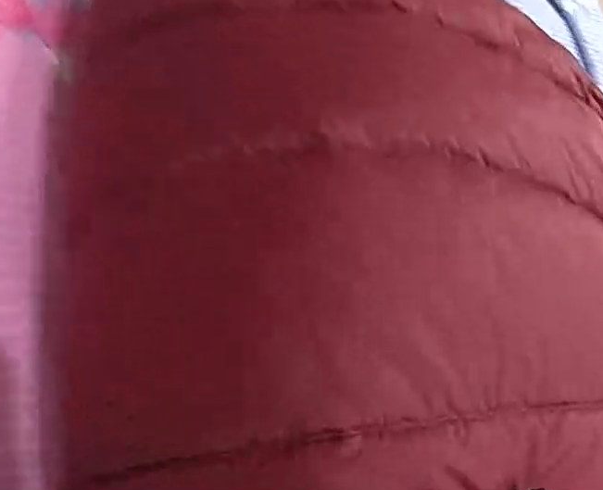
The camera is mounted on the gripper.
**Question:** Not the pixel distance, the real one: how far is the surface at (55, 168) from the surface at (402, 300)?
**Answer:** 5.0 inches.

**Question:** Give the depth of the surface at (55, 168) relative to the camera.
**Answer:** 7.0 inches.

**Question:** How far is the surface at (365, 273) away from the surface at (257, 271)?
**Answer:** 0.8 inches.

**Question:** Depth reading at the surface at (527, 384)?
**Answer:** 4.7 inches.

